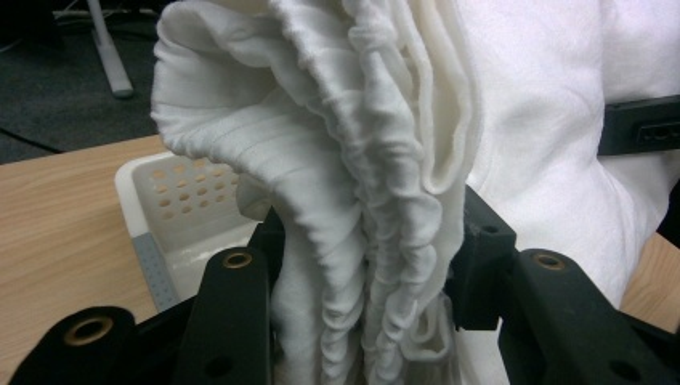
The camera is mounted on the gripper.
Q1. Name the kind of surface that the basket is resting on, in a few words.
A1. A light wooden tabletop

Q2. 1 in — is the point at 230,271 closer than that to the camera? Return a boolean.
A2. false

Q3. Estimate the distance from the camera to the spot at 361,241. Answer in a sentence.
A3. From the lens, the spot at 361,241 is about 3.1 in away.

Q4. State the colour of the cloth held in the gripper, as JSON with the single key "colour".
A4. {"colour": "white"}

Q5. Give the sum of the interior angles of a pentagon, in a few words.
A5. 540 degrees

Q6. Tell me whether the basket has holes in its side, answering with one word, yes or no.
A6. Yes

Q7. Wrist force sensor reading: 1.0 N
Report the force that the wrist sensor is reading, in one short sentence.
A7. The wrist force sensor reads 1.0 N.

Q8. Of the point at 24,63 and the point at 89,251, is the latter farther from the camera? Return a boolean.
A8. false

Q9. I need to know if the point at 608,235 is closer than 3 in to the camera. Return a boolean.
A9. false

